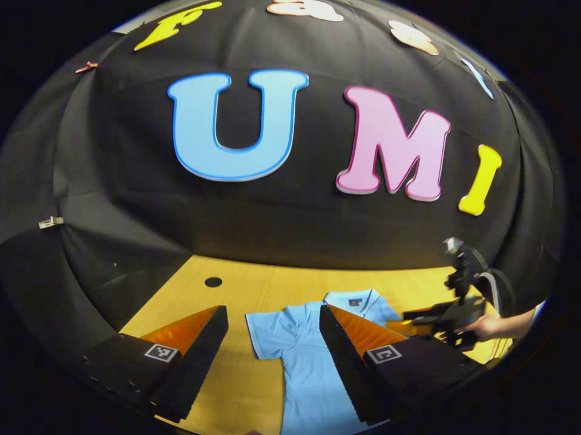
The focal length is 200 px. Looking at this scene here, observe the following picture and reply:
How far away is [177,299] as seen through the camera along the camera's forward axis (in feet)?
1.361

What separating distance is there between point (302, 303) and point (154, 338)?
0.446 metres

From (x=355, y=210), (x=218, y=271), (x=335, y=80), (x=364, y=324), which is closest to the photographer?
(x=364, y=324)

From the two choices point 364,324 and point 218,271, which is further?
point 218,271

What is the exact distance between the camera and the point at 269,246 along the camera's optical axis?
56.9cm

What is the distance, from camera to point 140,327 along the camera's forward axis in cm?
27.7

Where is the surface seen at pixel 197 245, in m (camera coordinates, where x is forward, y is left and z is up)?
(0.575, 0.299, -0.102)

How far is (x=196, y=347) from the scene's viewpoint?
7.1cm

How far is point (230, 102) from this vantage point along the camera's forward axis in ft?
1.113

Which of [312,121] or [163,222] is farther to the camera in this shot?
[163,222]

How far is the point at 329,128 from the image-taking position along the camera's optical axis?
0.385 metres

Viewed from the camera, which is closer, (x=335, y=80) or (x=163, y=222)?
(x=335, y=80)

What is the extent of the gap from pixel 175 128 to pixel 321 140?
0.341 m

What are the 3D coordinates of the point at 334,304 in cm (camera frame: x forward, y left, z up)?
(45.0, -11.6, -25.5)

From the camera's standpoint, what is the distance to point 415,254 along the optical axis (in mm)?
589

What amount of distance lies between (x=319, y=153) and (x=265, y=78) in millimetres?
235

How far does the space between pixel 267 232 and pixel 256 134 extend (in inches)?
11.55

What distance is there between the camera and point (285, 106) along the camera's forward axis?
1.157 ft

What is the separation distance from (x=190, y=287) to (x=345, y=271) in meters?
0.499

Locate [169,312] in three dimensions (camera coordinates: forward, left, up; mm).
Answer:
(360, 296, -268)

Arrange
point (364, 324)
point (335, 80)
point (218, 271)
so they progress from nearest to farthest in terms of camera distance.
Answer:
point (364, 324), point (335, 80), point (218, 271)

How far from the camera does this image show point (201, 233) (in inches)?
21.45

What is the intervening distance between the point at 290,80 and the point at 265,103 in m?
0.087
